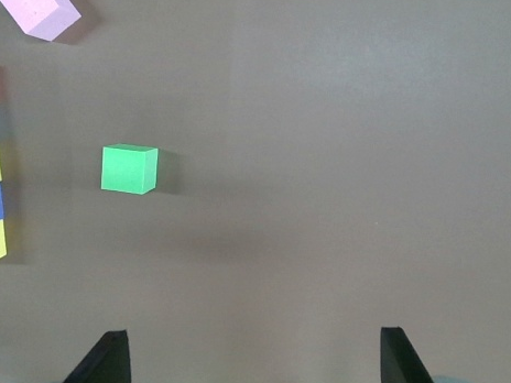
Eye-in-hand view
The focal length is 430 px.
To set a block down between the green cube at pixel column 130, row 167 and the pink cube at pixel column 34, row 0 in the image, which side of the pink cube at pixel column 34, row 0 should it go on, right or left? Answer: right
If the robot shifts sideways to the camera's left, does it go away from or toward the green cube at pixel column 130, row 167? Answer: toward
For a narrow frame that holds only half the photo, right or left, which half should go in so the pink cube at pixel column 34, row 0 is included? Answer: left
